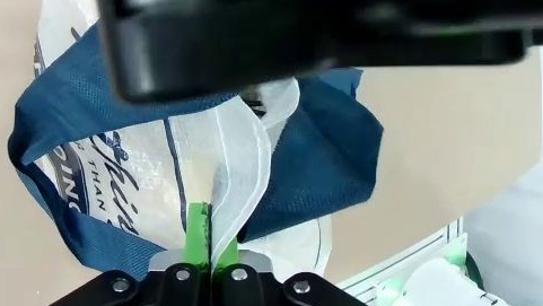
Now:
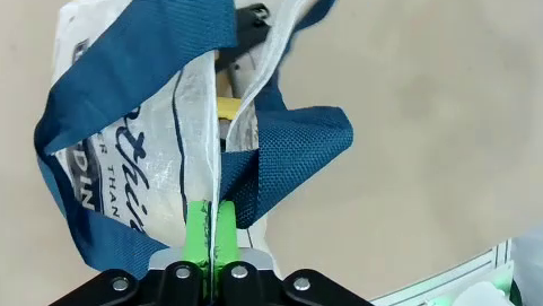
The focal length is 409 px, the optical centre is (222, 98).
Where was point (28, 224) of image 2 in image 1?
out of view
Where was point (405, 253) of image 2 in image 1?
[350, 240]
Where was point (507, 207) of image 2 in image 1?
[463, 178]
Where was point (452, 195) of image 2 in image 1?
[400, 169]
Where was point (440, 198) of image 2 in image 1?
[387, 173]
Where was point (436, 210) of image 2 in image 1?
[382, 188]
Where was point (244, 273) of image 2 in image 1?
on the gripper
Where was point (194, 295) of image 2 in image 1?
on the gripper
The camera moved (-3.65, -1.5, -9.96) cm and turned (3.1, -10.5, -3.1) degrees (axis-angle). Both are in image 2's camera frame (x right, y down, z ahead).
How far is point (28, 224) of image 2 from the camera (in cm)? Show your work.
In image 1: out of view, so can't triangulate
Depth by eye: about 46.3 cm
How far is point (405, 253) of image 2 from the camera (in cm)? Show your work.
In image 1: (350, 240)
Lens distortion: too large to triangulate
Depth by eye: about 50.7 cm
